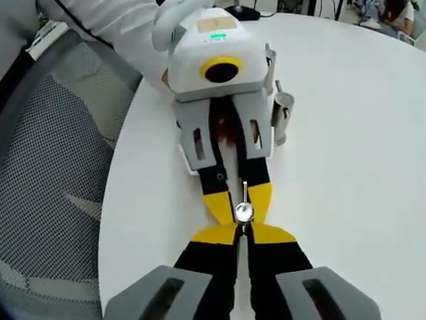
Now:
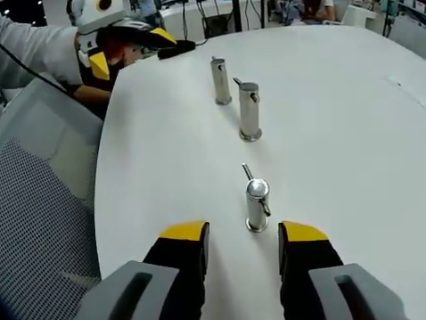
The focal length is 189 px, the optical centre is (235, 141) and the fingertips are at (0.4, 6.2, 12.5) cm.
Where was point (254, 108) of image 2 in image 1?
[283, 122]
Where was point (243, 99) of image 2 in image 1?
[277, 107]
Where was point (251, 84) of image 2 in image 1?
[288, 96]
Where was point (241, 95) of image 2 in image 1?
[275, 105]
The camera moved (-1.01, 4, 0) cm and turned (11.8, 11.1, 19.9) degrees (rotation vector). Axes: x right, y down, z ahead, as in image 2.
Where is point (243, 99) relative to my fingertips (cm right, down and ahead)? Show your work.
Same point in image 1: (277, 107)
Lens distortion: small
Without the rotation = (277, 107) rotated by (-11.8, -11.1, -19.9) degrees = (233, 140)
Disparity in y = 140 - 99 = 41 px
Pixels from centre = 140 - 141 = -1 px
Depth = (focal length · move down - pixels from centre · move ahead) / disparity = (189 · 4 - (-1) · 0) / 41 = (756 - 0) / 41 = 756 / 41 = 18.4 cm
Right of the camera = (x - centre x) · depth / focal length = (243 - 235) · 18.4 / 189 = 0.8 cm
Down from the camera = (y - centre y) · depth / focal length = (99 - 141) · 18.4 / 189 = -4.1 cm
From the fingertips = (right, down, depth) - fingertips = (0.8, -4.1, 18.4) - (0.4, 6.2, 12.5) = (0.4, -10.3, 5.9) cm
Between the fingers? no
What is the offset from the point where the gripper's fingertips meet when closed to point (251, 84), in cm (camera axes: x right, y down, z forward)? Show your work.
Same point in image 1: (288, 96)
Lens distortion: small
Without the rotation = (288, 96) rotated by (-11.8, -11.1, -19.9) degrees = (239, 128)
Disparity in y = 128 - 84 = 44 px
Pixels from centre = 128 - 141 = -13 px
Depth = (focal length · move down - pixels from centre · move ahead) / disparity = (189 · 4 - (-13) · 0) / 44 = (756 - 0) / 44 = 756 / 44 = 17.2 cm
Right of the camera ≈ 1.6 cm
Down from the camera ≈ -5.4 cm
From the fingertips = (right, down, depth) - fingertips = (1.6, -5.4, 17.2) - (0.4, 6.2, 12.5) = (1.2, -11.6, 4.7) cm
Between the fingers? no
